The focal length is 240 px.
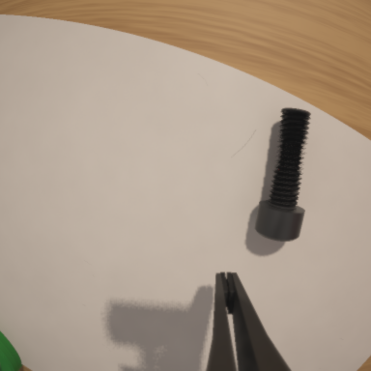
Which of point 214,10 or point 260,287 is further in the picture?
point 260,287

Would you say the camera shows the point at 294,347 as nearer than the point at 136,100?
No

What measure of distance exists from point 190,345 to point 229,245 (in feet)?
0.287

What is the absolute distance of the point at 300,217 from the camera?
108 mm

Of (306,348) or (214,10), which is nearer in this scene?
(214,10)

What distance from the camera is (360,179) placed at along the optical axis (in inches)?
4.85

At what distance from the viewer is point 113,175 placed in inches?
5.37

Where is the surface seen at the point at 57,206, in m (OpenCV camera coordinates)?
(-0.083, 0.013, 0.143)

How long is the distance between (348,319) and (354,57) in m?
0.190

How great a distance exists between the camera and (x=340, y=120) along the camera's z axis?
0.395 ft

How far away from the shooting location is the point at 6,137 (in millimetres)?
139

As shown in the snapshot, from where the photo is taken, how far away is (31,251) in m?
0.152

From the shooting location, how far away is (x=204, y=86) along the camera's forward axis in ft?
0.405

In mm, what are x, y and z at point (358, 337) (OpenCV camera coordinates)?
(145, 132, 143)

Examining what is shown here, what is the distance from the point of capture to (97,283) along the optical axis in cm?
15.1

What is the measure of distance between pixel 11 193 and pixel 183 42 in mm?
153

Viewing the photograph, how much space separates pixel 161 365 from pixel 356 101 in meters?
0.238
